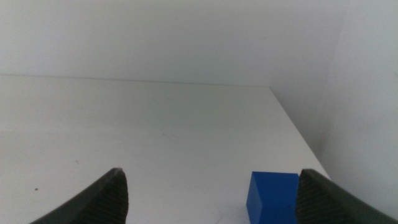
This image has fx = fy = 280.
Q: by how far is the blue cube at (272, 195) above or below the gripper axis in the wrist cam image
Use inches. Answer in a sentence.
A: You need 3.9 inches down.
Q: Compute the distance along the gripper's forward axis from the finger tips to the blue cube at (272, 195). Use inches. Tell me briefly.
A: 4.9 inches more.
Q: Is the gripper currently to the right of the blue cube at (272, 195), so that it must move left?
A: no
